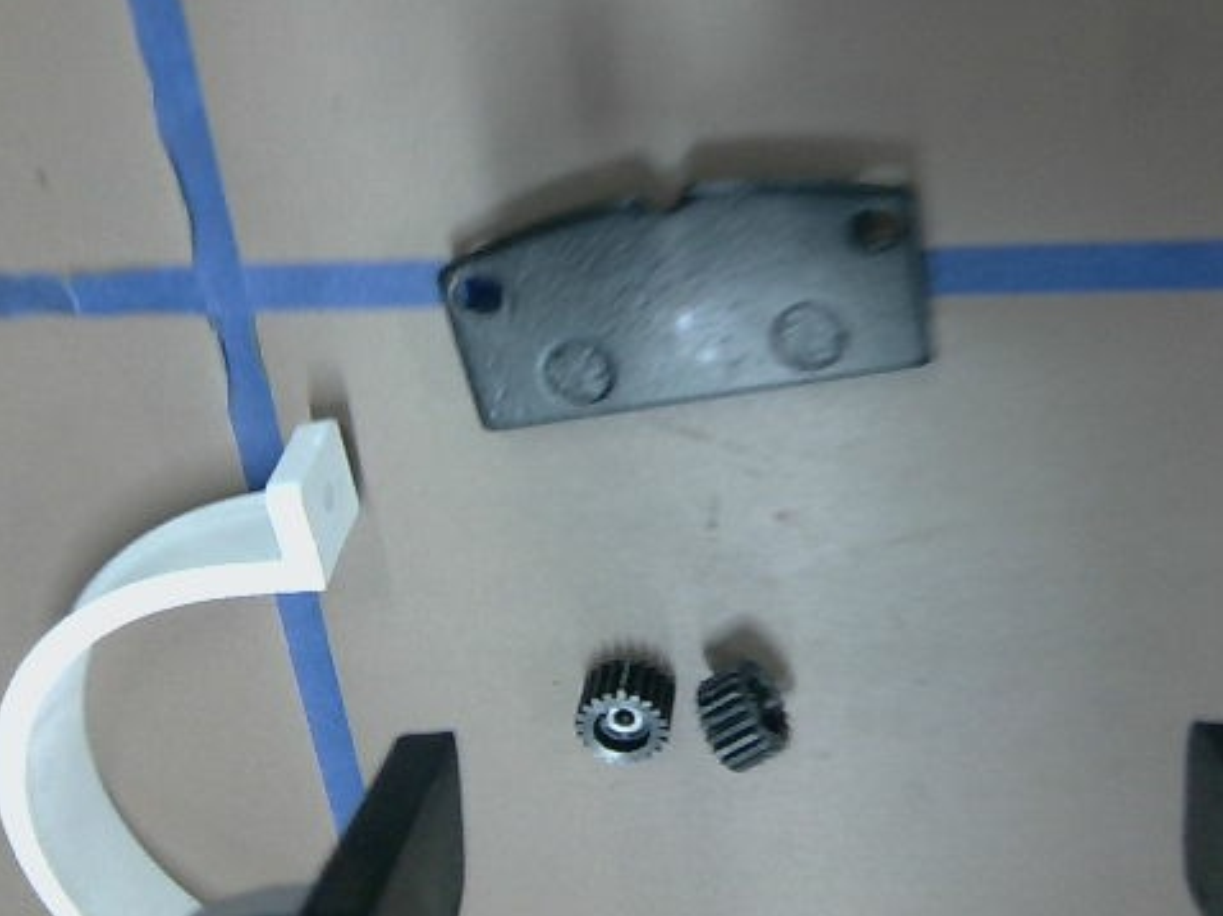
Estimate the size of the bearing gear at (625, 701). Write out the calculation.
Physical size ≈ 2.3 cm
Edges: (616, 760), (632, 661)
Size in pixels = √((632 - 616)² + (760 - 661)²) = 100 px
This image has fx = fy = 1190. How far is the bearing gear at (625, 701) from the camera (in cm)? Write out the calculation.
Distance = focal length · physical size / size in pixels = 1190 · 2.3 / 100 = 27.4 cm
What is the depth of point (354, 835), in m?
0.120
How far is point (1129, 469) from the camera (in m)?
0.240
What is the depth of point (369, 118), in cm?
21.9
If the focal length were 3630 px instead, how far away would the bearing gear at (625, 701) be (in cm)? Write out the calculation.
Distance = focal length · physical size / size in pixels = 3630 · 2.3 / 100 = 83.5 cm
